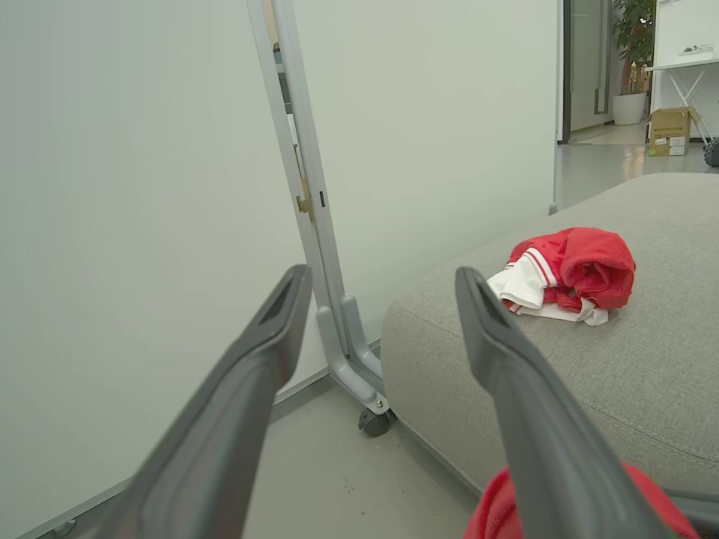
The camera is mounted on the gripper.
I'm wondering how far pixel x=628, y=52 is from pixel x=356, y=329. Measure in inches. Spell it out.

Two hundred seven inches

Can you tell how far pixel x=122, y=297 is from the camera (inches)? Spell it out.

Twenty-five inches

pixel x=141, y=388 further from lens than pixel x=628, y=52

Nope

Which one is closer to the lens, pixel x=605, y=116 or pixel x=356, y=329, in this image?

Pixel x=356, y=329

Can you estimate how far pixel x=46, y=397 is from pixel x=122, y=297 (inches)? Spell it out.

Eight inches

